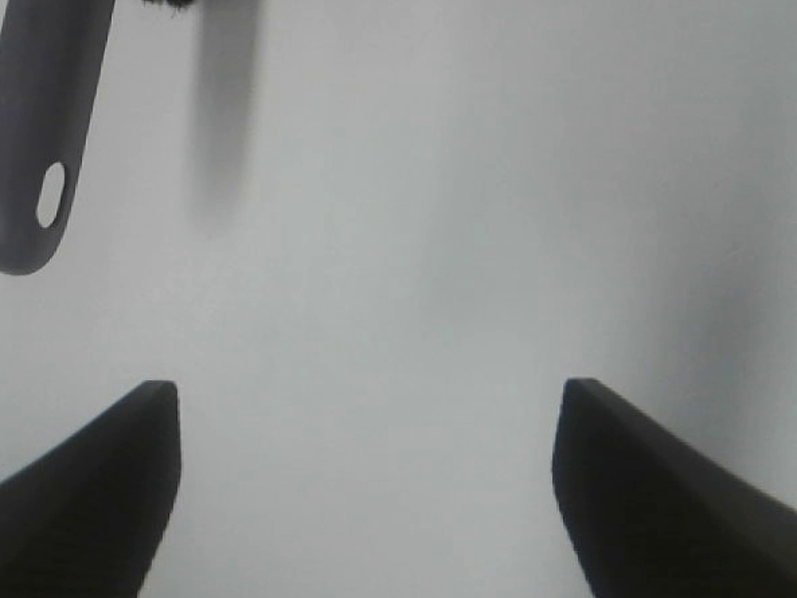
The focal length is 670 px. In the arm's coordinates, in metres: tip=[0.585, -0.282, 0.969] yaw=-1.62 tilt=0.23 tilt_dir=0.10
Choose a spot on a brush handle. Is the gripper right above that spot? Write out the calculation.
Brush handle: at (39, 98)
Going straight down, the gripper lands at: (371, 252)
Offset right in the image ≈ -0.107 m
Offset up in the image ≈ 0.066 m
Image right, in the arm's axes = (cos(yaw), sin(yaw)) = (cos(-1.62), sin(-1.62)) = (-0.049, -0.999)
Image up, in the arm's axes = (-sin(yaw), cos(yaw)) = (0.999, -0.049)
Move = offset right · image right + offset up · image up = -0.107 · (-0.049, -0.999) + 0.066 · (0.999, -0.049) = (0.071, 0.104) m
Goal = tip + move = (0.585, -0.282) + (0.071, 0.104) = (0.656, -0.178) m
Length of the move = √(0.071² + 0.104²) = 0.126 m
Lined up (within 0.02 m)? 0.126 ≥ 0.02, so no
